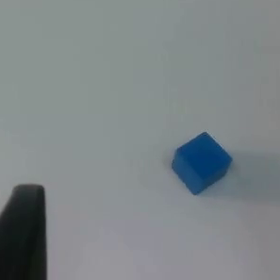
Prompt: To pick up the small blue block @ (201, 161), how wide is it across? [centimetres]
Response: roughly 3.8cm

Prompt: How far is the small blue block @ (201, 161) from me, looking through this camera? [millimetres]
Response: Roughly 416mm from the viewpoint.

